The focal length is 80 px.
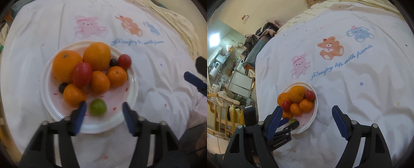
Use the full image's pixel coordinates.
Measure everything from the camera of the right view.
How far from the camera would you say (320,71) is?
0.28 meters

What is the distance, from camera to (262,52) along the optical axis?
55.2 centimetres

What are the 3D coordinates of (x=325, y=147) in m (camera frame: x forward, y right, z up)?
(0.166, 0.049, -0.167)

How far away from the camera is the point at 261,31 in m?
0.94

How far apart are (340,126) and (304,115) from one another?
0.20 m

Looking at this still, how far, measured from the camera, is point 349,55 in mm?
235

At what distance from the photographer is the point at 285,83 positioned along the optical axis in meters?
0.37

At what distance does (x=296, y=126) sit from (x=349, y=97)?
0.17 meters

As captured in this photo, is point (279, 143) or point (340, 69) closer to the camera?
point (279, 143)

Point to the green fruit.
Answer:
(293, 120)

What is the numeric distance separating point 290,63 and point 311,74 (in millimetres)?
171

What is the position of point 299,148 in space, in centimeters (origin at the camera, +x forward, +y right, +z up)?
(20.4, -2.5, -20.9)

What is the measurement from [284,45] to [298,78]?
0.35 m

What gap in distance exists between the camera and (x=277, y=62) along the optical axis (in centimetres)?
48.2

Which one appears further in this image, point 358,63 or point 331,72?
point 331,72

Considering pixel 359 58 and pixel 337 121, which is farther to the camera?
pixel 359 58

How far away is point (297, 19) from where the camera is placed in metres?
0.66

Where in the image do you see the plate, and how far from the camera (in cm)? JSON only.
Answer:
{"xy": [315, 111], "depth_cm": 22.5}

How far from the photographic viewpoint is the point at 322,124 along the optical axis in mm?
213
